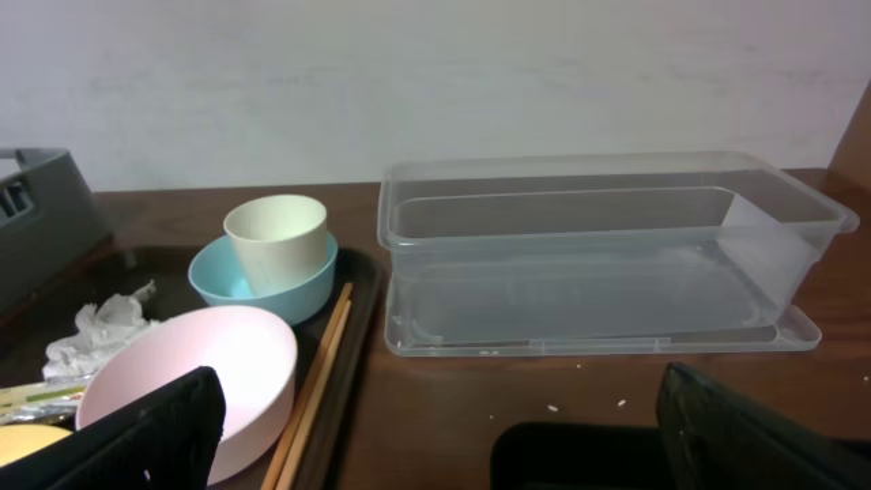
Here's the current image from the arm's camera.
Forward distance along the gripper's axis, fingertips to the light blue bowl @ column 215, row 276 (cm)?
Roughly 24.8 centimeters.
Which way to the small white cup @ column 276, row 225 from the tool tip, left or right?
It's left for the small white cup @ column 276, row 225.
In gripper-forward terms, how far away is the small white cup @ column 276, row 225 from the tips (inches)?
10.7 inches ahead.
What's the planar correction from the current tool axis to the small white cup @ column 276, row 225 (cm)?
It's 13.2 centimeters left and 6.9 centimeters down.
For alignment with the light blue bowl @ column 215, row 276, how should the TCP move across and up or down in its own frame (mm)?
Move 181 millimeters left and 106 millimeters down.
